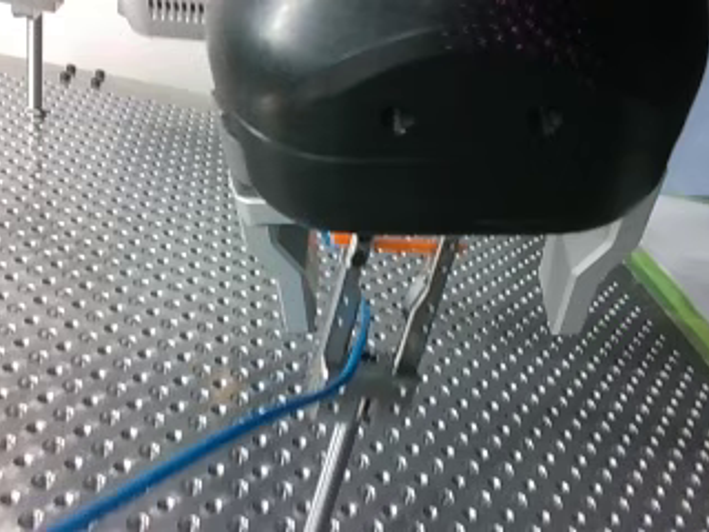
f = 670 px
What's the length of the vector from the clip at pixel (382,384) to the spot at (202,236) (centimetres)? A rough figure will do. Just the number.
33
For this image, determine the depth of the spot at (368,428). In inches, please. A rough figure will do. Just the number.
14
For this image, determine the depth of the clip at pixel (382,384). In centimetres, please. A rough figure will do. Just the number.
19
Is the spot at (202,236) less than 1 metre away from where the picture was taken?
Yes
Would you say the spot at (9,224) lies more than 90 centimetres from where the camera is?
No
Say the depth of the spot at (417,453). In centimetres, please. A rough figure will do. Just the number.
35
